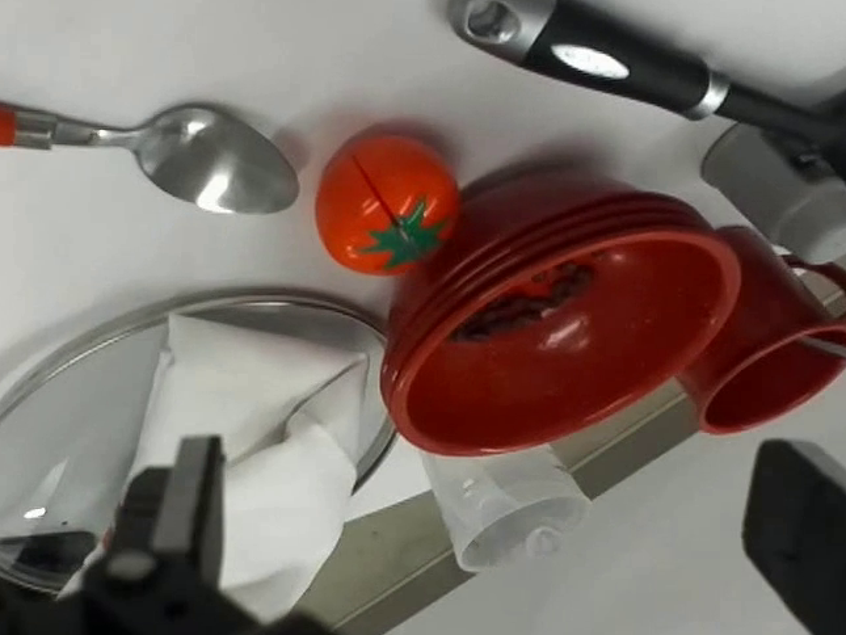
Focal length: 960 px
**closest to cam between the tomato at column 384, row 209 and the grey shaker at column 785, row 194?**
The tomato.

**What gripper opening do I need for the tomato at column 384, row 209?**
Roughly 5.6 cm.

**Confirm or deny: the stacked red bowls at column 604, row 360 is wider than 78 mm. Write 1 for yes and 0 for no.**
1

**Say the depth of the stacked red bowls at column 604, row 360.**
Roughly 48.4 cm.

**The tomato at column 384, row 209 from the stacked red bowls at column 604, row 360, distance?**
Roughly 17.6 cm.

